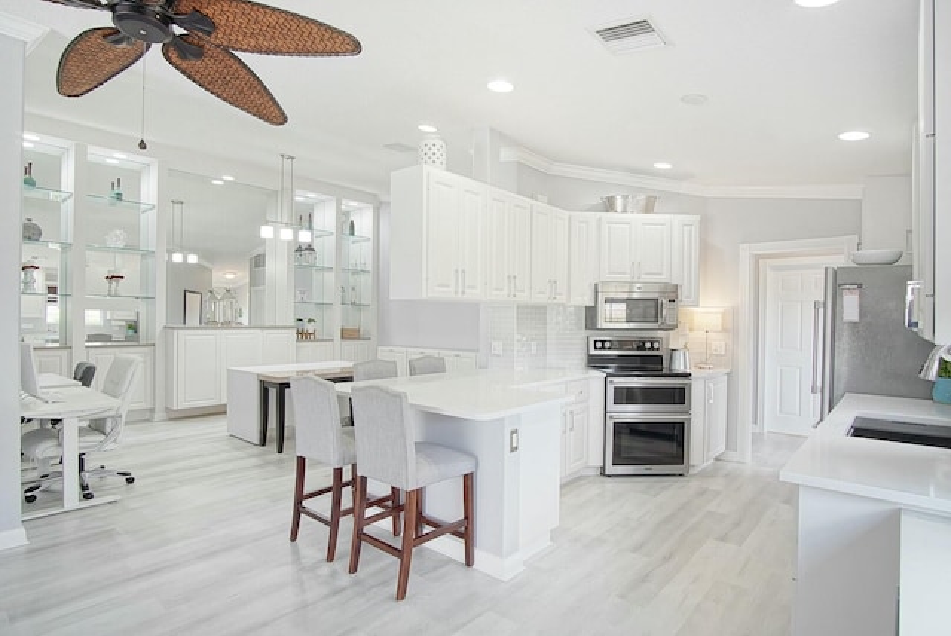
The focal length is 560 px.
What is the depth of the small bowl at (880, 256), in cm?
371.7
